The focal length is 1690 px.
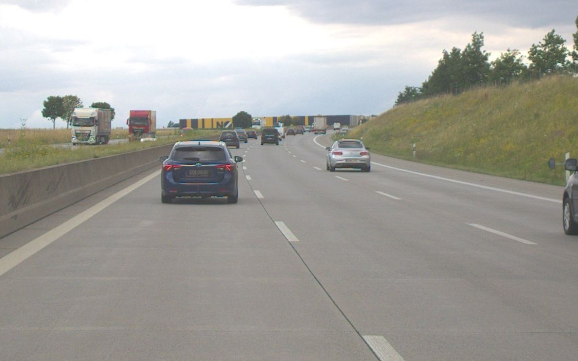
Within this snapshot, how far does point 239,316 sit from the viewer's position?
14.6 metres

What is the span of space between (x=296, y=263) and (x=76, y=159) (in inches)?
773

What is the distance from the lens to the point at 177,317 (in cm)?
1437

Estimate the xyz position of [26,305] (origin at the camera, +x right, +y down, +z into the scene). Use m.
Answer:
(-2.39, 1.13, 15.33)

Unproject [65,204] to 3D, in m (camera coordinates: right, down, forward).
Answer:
(-4.43, 0.47, 33.46)

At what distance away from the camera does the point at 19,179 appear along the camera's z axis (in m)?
27.1

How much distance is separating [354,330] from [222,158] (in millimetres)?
23744

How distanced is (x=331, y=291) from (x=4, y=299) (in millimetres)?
3338

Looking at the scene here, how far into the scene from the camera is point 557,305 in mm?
16009

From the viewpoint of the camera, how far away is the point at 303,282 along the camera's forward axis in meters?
18.1

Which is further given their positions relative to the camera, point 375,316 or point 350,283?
point 350,283

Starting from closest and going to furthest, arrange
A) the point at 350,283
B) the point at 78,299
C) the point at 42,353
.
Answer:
1. the point at 42,353
2. the point at 78,299
3. the point at 350,283

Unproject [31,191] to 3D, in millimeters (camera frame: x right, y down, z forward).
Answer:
(-4369, 187, 28561)

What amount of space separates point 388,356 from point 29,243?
1240cm

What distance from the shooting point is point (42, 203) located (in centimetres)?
2987

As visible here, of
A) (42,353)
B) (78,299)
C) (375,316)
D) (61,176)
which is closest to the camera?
(42,353)

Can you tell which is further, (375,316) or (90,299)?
(90,299)

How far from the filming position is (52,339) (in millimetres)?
12684

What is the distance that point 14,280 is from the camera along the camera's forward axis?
17955 mm

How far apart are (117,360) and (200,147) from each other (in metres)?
25.4

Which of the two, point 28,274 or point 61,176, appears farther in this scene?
point 61,176

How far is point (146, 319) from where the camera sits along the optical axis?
562 inches

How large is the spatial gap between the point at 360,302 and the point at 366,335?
240 cm
